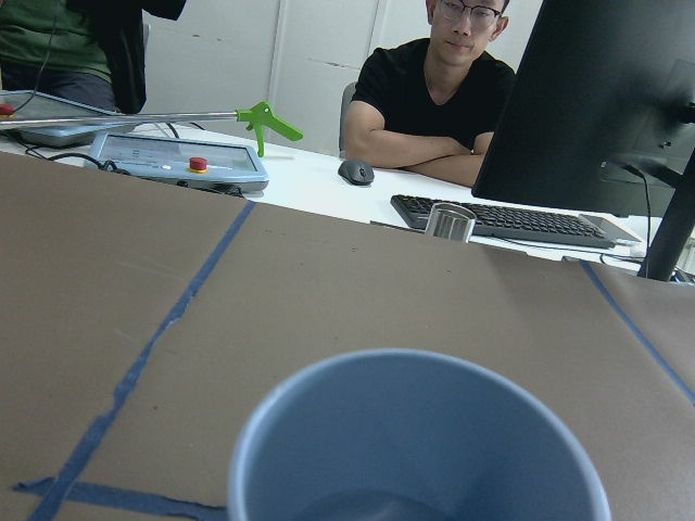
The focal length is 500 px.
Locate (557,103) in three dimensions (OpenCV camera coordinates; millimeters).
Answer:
(256, -191, 616)

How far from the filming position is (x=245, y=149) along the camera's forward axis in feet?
3.402

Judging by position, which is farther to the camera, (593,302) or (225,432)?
(593,302)

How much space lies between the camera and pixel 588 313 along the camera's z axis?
1.620 ft

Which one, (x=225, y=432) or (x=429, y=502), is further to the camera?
(x=225, y=432)

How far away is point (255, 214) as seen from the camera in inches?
21.76

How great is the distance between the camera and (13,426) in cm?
24.8

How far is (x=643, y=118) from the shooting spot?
26.00 inches

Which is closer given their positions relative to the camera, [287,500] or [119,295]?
[287,500]

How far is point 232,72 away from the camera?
7.710 feet

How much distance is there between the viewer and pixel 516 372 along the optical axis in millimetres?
376

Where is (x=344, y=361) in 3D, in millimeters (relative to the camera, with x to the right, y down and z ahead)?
(-2, 42, 205)

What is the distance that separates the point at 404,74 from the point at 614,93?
2.415 feet

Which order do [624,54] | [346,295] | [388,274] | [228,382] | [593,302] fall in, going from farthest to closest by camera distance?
[624,54], [593,302], [388,274], [346,295], [228,382]

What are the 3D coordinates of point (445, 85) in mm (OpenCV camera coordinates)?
(250, -448, 1296)

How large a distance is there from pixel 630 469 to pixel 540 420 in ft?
0.546

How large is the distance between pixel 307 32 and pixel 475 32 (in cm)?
130.4

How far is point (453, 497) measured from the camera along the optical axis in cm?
21.6

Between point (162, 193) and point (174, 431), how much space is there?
0.354 m

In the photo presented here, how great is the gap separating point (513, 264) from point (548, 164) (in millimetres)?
174

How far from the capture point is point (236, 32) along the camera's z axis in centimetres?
228.1

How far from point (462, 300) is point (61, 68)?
1.408 meters

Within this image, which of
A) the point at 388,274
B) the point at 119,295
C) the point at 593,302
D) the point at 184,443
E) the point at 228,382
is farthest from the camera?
the point at 593,302
